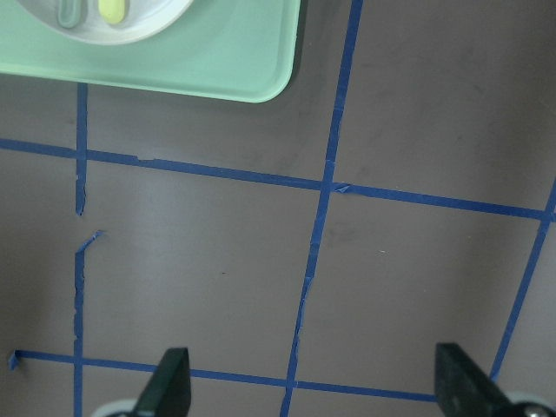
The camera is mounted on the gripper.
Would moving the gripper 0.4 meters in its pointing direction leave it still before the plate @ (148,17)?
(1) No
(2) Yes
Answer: 1
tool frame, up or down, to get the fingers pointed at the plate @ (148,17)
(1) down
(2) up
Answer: 2
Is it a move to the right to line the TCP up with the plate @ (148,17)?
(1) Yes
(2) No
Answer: 2
